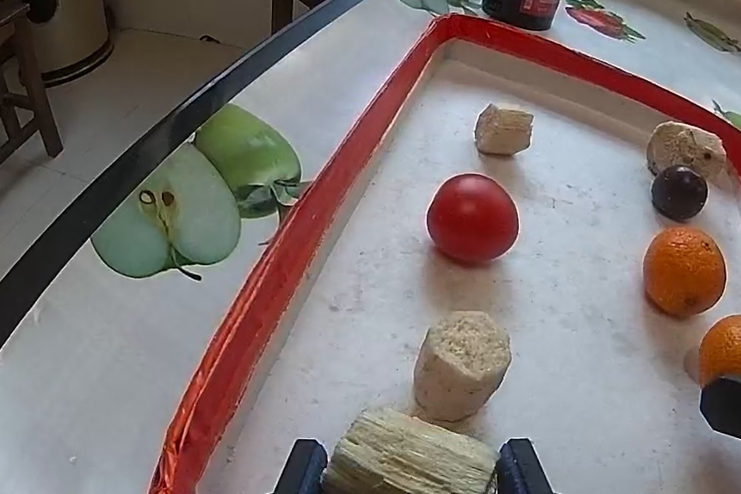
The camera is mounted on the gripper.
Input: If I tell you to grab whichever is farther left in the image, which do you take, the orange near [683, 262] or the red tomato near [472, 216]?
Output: the red tomato
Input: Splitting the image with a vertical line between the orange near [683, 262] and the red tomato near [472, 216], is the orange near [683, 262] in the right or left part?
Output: right
